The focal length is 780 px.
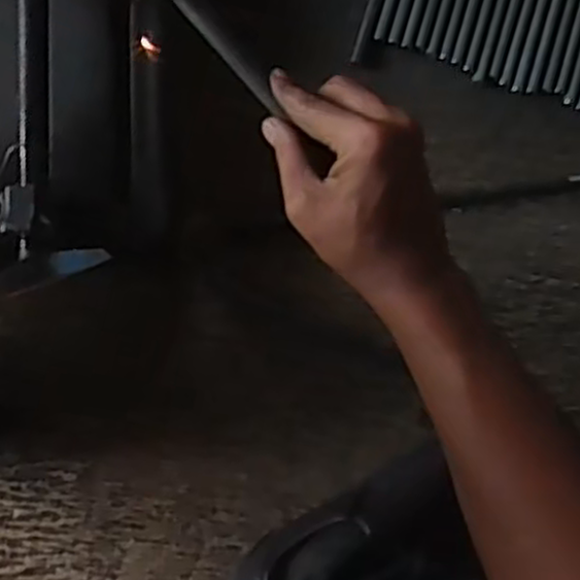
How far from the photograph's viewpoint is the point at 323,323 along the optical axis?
651 millimetres

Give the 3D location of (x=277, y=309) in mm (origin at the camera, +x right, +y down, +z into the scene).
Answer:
(-10, 16, 650)

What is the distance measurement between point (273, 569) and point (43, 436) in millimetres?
220

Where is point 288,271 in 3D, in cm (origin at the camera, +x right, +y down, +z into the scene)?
(-0.1, -1.5, 64.4)

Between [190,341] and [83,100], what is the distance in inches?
8.24

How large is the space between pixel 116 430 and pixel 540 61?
492 mm

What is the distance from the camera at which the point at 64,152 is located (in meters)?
0.602

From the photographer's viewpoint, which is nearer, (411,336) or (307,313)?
(411,336)

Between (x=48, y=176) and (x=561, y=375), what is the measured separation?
462mm

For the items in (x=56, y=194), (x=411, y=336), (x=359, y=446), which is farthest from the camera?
(x=359, y=446)

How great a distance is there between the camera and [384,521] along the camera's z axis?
57.4 cm

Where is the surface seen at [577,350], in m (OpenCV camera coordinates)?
(0.256, 0.054, 0.690)

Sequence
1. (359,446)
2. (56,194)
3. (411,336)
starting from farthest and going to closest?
1. (359,446)
2. (56,194)
3. (411,336)

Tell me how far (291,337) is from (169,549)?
0.200 metres

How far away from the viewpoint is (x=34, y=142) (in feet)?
1.848

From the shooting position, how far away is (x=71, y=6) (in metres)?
0.595

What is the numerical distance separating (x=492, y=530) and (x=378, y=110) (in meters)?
0.209

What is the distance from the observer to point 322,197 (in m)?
0.391

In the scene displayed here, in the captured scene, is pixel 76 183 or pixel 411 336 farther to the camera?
pixel 76 183

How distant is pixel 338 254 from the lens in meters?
0.395

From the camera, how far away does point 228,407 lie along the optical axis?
0.658 metres

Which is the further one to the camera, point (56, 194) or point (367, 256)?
point (56, 194)

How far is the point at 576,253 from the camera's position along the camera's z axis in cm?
70.4
